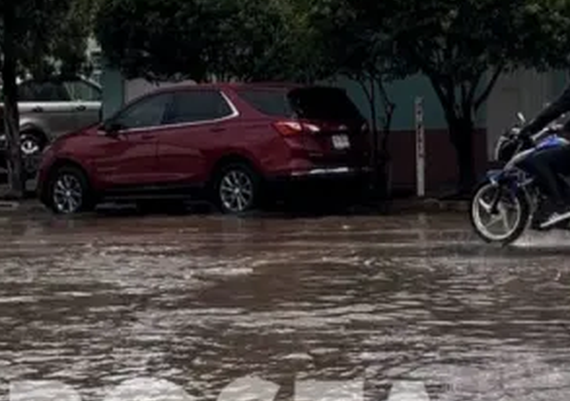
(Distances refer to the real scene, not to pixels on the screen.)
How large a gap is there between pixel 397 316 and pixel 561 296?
55.7 inches

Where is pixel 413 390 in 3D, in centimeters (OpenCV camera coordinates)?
(62, 91, 744)

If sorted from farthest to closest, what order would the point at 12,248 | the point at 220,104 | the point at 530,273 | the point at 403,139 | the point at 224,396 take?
the point at 403,139
the point at 220,104
the point at 12,248
the point at 530,273
the point at 224,396

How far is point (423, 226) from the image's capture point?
683 inches

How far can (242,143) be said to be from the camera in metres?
19.2

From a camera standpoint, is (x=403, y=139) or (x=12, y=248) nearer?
(x=12, y=248)

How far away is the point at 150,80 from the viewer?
2383 cm

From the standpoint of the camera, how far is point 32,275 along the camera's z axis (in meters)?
12.9

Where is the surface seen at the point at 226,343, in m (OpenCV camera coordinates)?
(-0.34, 0.83, 8.93)

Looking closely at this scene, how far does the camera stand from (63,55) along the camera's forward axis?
2344 cm

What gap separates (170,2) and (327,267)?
407 inches

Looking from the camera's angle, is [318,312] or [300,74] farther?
[300,74]

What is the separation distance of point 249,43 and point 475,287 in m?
11.5

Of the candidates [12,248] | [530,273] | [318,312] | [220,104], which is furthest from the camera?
[220,104]

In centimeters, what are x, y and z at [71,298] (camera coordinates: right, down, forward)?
(-155, 71, 1118)

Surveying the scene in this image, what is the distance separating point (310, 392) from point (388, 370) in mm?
669

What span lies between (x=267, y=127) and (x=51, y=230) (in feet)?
9.62

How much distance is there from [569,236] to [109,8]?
10.1 m

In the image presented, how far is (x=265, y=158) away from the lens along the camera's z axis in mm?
18981

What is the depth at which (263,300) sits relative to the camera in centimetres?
1084

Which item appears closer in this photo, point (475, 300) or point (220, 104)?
point (475, 300)

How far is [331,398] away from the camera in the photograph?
729cm

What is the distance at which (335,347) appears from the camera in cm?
874
